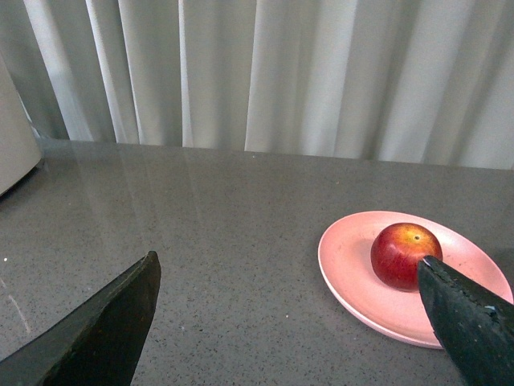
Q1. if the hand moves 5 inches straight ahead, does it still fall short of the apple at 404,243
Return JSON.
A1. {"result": true}

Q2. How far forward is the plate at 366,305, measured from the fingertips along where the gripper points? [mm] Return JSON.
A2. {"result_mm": 185}

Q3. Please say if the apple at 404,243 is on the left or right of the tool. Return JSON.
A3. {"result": "right"}

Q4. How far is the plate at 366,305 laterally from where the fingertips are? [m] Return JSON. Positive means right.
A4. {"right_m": 0.122}

